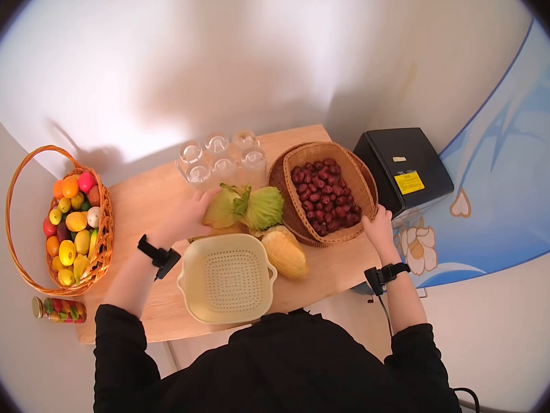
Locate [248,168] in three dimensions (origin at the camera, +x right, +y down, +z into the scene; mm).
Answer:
(-68, -98, 538)

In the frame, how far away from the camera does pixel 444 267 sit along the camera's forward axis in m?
0.718

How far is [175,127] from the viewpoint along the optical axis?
63.8 cm

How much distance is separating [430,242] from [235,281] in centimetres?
87.9

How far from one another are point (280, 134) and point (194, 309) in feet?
2.143

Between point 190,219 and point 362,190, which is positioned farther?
point 362,190

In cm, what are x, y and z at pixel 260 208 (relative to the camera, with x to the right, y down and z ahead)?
(-3.4, 0.5, 51.3)

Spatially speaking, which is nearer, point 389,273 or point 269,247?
point 389,273

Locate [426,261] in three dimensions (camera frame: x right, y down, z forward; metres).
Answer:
(0.760, 0.271, 0.831)

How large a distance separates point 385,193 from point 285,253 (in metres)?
0.361

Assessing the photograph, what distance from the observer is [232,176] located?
1.740 ft

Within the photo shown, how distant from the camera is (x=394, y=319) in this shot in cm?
33.3

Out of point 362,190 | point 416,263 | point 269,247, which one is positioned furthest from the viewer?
point 416,263

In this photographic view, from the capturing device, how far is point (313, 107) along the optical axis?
0.849 m

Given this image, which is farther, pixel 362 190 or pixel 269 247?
pixel 362 190

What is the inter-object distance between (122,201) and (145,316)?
0.418 meters

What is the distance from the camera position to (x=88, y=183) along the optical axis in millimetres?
501

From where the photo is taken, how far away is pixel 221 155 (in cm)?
54.1

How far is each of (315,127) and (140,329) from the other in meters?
0.843

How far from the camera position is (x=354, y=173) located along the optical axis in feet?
2.013

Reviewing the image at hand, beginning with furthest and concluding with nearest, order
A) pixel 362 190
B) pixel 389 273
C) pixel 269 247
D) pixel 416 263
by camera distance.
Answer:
1. pixel 416 263
2. pixel 362 190
3. pixel 269 247
4. pixel 389 273

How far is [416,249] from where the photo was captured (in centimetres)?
90.7

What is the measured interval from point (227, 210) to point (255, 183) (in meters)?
0.131
